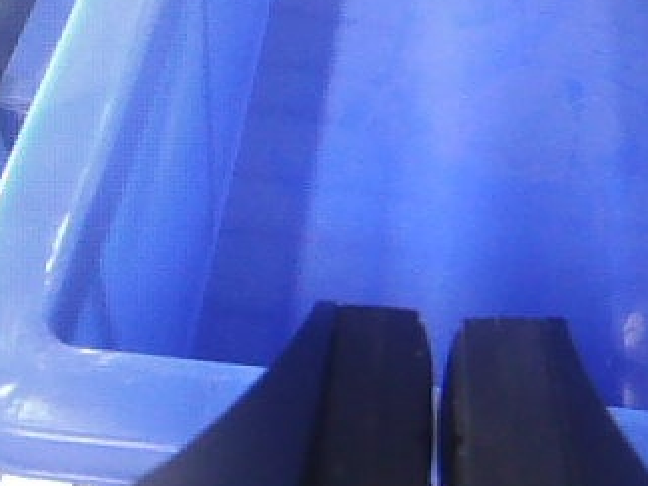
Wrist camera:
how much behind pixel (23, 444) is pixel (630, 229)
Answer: 23.8cm
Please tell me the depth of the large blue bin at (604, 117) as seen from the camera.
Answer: 44.1cm
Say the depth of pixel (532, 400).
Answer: 10.0cm
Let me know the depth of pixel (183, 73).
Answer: 26.3cm
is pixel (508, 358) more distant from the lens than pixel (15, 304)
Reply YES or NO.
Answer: NO
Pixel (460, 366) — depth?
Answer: 10.8cm
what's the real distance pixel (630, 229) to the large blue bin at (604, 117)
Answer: 6.3cm
